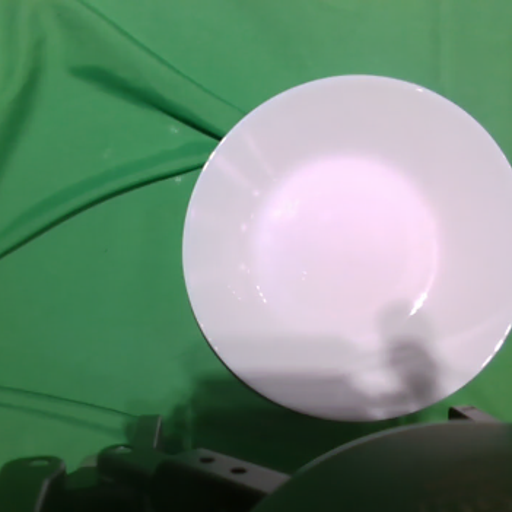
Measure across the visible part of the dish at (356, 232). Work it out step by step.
Physical size ≈ 20.6 cm
Edge pixels: (355, 76), (355, 419)
Apparent size = 419 - 76 = 343 px
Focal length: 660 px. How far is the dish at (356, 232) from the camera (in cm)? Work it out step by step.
Distance from the camera = focal length · physical size / apparent size = 660 · 20.6 / 343 = 39.6 cm
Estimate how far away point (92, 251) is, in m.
0.423
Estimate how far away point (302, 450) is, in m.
0.427
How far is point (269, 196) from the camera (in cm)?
41.3
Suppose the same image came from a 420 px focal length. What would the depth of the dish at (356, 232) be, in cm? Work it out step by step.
Distance from the camera = focal length · physical size / apparent size = 420 · 20.6 / 343 = 25.2 cm
